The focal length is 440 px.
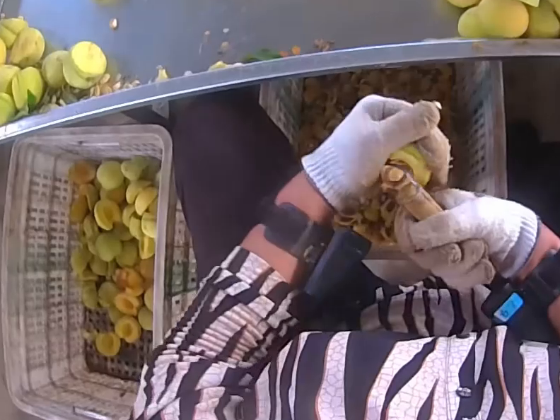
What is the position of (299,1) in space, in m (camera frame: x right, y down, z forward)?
(0.020, -0.270, 0.519)

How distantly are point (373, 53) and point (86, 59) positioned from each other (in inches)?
14.43

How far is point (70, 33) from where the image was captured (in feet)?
1.903

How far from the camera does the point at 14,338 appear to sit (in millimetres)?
700

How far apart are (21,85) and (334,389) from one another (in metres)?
0.559

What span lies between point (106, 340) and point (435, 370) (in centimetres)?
80.3

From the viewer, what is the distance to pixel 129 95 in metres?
0.490

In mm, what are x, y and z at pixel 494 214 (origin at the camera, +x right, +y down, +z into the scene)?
(183, 4, 341)

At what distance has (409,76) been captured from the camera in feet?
2.580

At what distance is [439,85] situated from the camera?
808 mm

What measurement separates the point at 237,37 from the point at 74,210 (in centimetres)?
59.2

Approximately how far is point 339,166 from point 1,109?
0.488 m

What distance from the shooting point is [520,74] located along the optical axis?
851 mm

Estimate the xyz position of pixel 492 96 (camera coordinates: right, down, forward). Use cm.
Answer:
(31.0, -16.9, 57.2)

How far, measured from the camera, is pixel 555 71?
795 mm

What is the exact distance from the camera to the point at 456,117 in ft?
2.475

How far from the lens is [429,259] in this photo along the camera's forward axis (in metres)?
0.353
